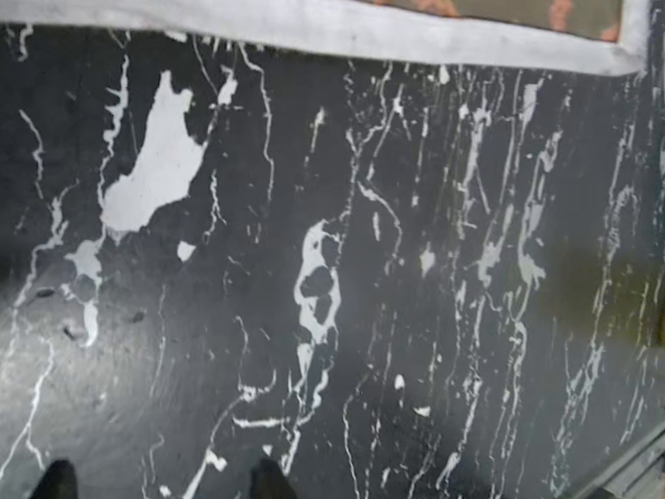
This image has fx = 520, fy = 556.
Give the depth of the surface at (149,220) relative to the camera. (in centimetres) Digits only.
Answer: 13.1
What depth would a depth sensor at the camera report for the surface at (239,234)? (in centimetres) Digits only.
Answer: 15.8
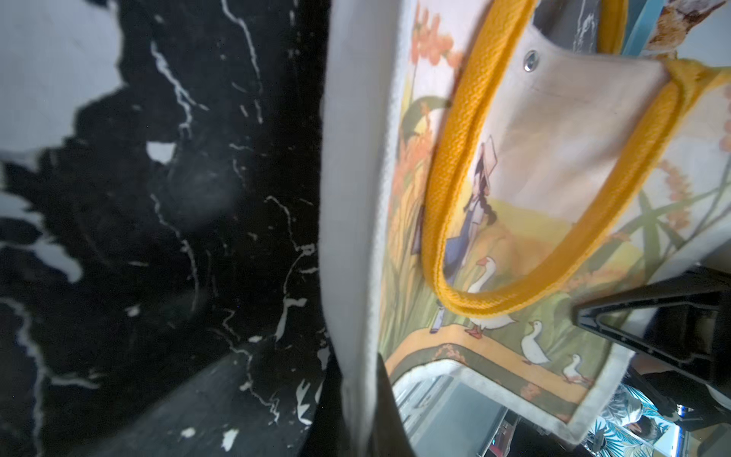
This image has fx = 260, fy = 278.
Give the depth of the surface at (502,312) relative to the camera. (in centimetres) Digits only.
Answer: 17.4
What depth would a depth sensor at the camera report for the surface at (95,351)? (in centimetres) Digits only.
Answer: 6.9
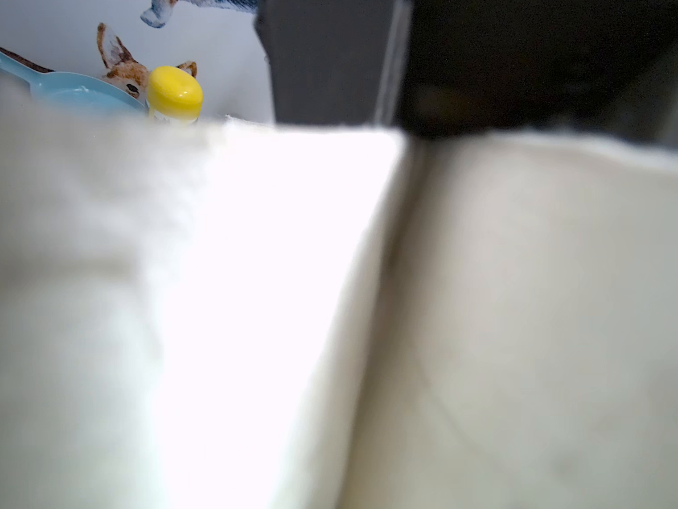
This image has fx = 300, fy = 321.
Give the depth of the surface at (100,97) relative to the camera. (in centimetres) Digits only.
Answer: 47.3
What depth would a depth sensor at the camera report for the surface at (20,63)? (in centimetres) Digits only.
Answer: 44.7
